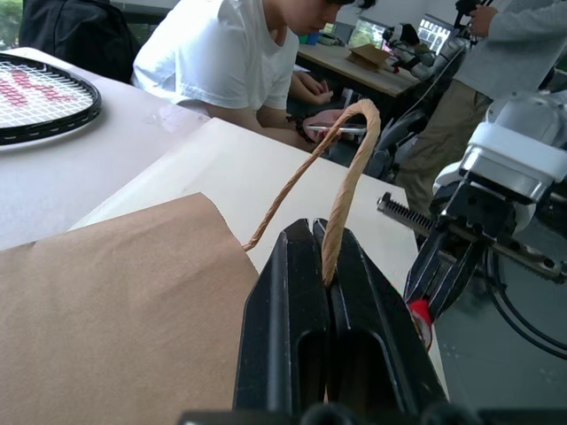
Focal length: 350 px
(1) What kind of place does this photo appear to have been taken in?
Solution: An indoor lab or workspace
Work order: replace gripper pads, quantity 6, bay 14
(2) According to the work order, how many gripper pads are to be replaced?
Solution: 6 gripper pads
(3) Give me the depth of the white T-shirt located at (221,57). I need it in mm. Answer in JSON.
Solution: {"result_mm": 721}
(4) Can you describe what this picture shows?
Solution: A black gripper holds the twisted handle of a brown paper bag over a white table, with another robot arm on the right and people in the background.
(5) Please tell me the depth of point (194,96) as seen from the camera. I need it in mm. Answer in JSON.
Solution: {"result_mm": 748}
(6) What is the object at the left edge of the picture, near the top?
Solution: It is part of a racket with white strings and a red marking.
